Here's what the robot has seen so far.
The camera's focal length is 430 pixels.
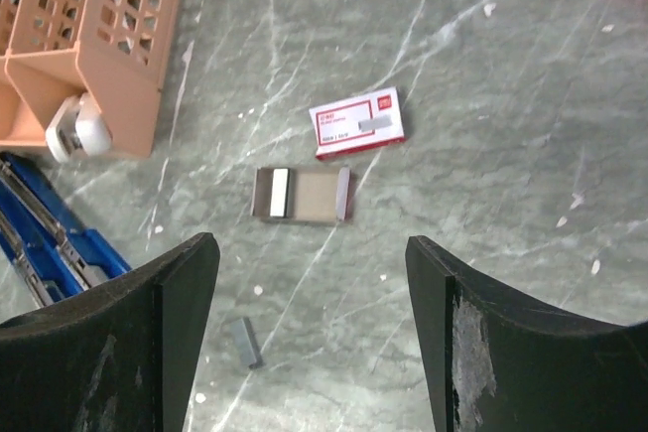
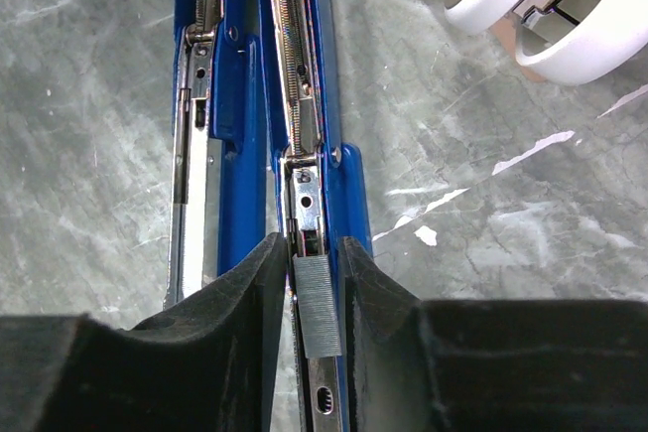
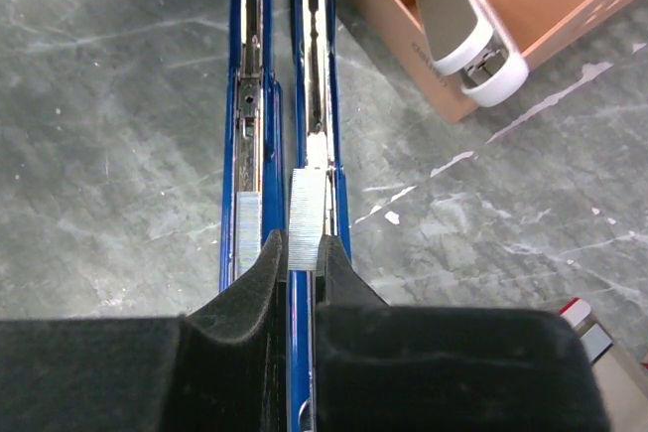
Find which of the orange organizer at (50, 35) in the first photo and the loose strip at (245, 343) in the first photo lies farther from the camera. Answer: the orange organizer
